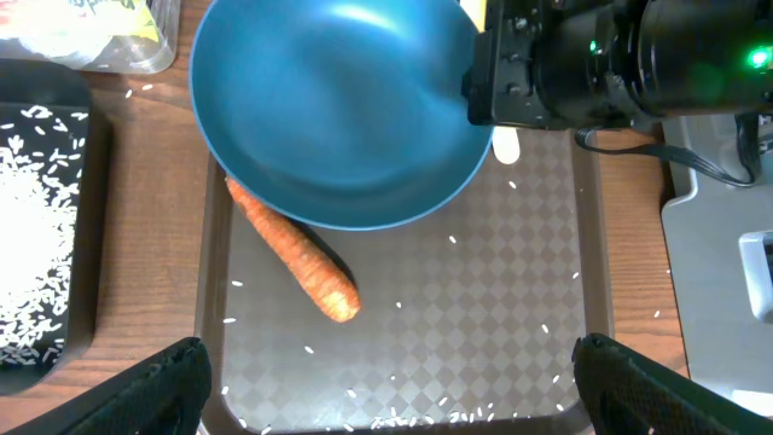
How much should the hand move in the plane at right angles to the fingers to point right at the small light blue bowl located at column 331, row 104? [cm]
=> 4 cm left; 2 cm up
Depth estimate for the tray located at column 481, row 279, please. [cm]
=> About 30 cm
Is the carrot located at column 329, row 288 left or right of the robot hand?
=> Left
State the lateral offset of the tray located at column 481, row 279 with respect to the gripper tips. [cm]
=> 7 cm right
How far is it, along the gripper's heading, from the fingertips to the small light blue bowl located at column 331, row 104? [cm]
=> About 23 cm
